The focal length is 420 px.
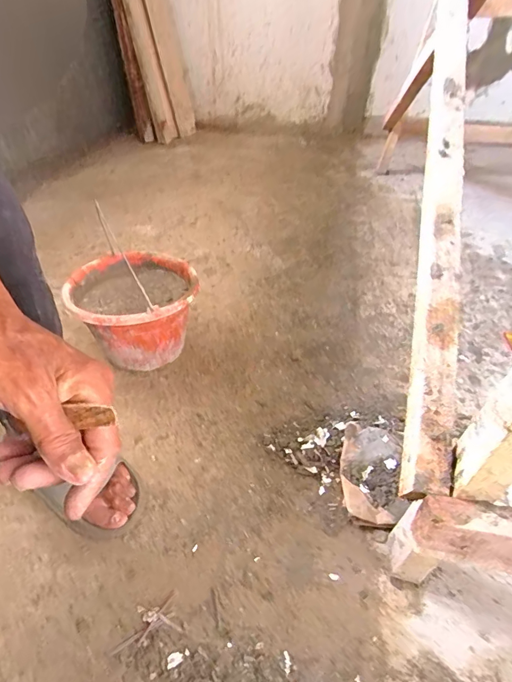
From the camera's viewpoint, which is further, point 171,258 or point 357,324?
point 357,324

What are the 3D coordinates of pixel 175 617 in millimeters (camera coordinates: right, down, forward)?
(-98, 338, 482)

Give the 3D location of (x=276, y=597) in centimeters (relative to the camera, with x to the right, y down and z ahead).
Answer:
(2.6, 32.5, 50.2)

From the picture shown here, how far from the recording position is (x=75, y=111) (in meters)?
1.818

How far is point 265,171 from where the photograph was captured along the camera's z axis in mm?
1905

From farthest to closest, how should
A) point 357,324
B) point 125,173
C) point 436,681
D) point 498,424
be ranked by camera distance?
point 125,173 > point 357,324 > point 436,681 > point 498,424

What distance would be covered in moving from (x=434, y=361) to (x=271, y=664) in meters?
0.391

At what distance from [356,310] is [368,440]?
1.395 ft

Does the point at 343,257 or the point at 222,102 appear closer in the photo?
the point at 343,257

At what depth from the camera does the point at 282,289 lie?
107.9 cm

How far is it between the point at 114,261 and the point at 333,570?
693mm

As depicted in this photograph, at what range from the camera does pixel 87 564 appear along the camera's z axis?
0.537 m

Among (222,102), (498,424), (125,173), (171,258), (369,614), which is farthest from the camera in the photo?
(222,102)

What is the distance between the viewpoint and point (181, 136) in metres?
2.193

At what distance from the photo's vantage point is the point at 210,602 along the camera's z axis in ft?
1.625

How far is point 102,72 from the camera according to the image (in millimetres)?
1872

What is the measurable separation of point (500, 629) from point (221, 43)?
2.352 metres

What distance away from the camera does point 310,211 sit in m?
1.596

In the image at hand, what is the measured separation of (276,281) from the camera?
1.110m

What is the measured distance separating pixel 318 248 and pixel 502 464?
0.945m

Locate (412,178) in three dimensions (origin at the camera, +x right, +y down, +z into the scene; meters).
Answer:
(0.578, -0.595, 1.612)

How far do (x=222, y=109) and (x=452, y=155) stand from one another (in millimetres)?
1917
